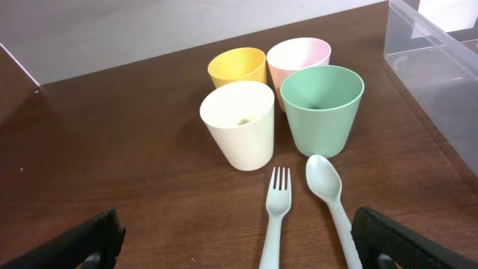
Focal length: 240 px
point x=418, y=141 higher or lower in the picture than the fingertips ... Higher
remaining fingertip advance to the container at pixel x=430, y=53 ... 8in
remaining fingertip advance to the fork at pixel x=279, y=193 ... 5in
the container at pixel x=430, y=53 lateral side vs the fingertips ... Right
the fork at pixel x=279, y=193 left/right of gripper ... Right
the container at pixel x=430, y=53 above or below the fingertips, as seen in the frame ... Above
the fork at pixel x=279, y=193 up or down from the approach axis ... Down
